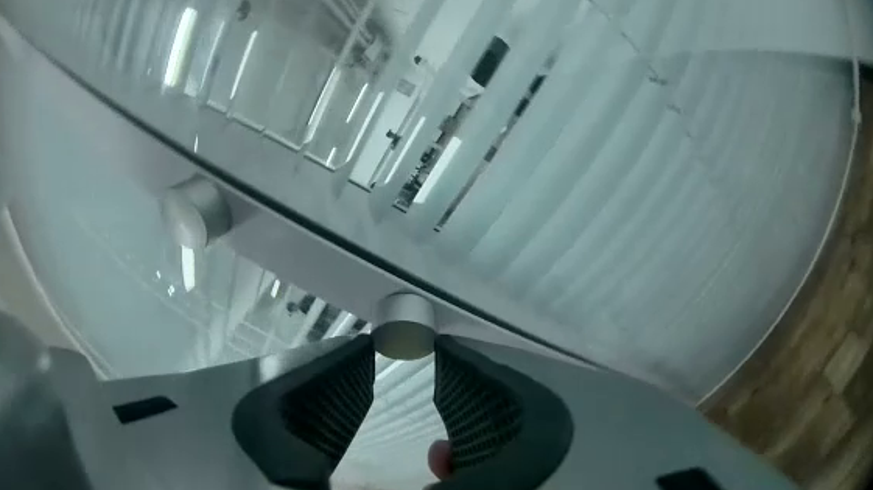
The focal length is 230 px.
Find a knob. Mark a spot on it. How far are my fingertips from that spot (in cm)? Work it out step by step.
Where the fingertips would meet: pixel (393, 329), depth: about 10.7 cm
Knob: pixel (402, 329), depth: about 9.8 cm
Forward = object depth - fingertip depth = 9.8 - 10.7 = -0.9 cm
Right of the fingertips: about 0.5 cm
Down from the fingertips: about -0.5 cm
Distance = sqrt(forward^2 + right^2 + down^2) = sqrt((-0.9)^2 + 0.5^2 + (-0.5)^2) = 1.1 cm
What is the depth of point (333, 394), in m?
0.070
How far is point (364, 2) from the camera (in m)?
0.071
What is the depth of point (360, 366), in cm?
8.7
